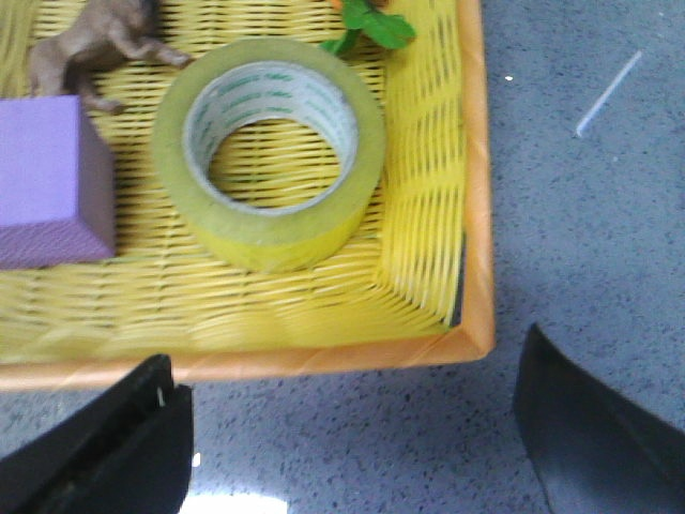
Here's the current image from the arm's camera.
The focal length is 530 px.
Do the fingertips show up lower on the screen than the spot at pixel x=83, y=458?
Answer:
No.
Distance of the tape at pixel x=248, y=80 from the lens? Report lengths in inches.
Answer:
That's 10.8 in.
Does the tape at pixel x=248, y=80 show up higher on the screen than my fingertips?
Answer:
Yes.
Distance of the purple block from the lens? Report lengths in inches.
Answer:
That's 9.2 in.
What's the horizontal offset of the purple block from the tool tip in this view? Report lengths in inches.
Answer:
Just about 5.1 in to the left.
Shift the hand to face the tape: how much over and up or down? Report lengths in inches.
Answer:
Shift it 2.0 in to the left and 2.1 in up.
